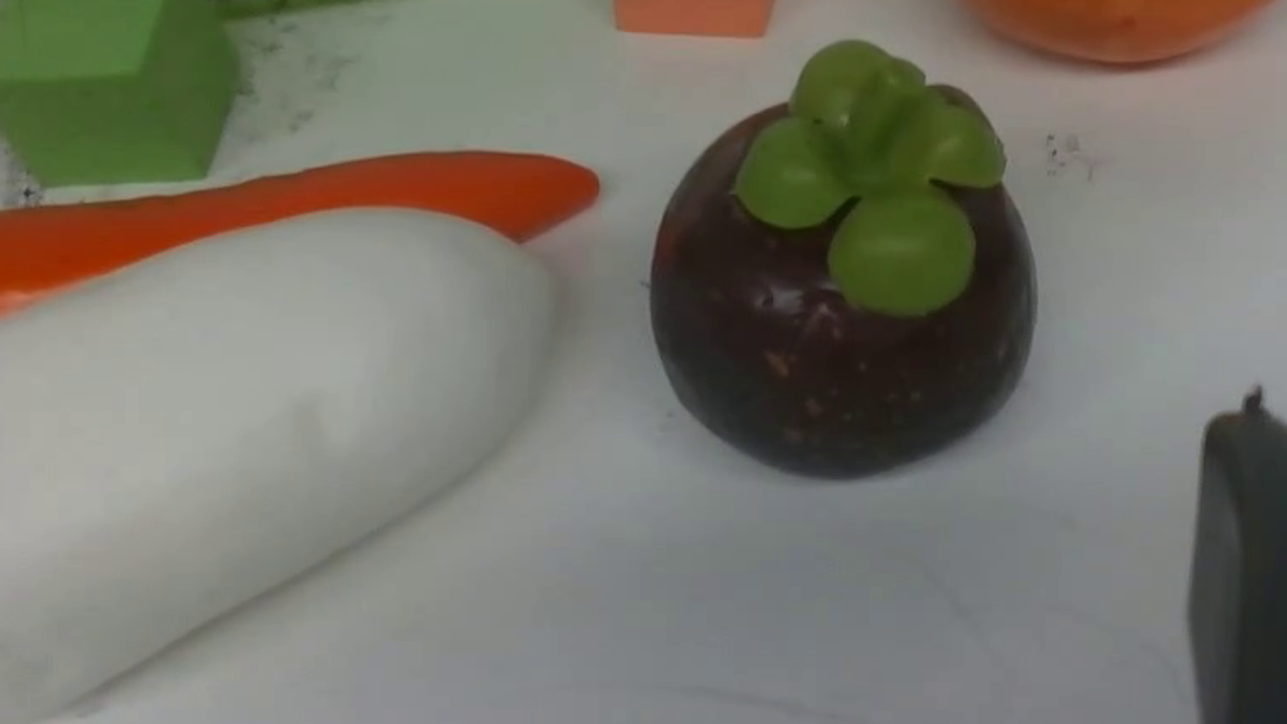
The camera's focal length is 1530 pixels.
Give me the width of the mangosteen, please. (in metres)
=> 0.063
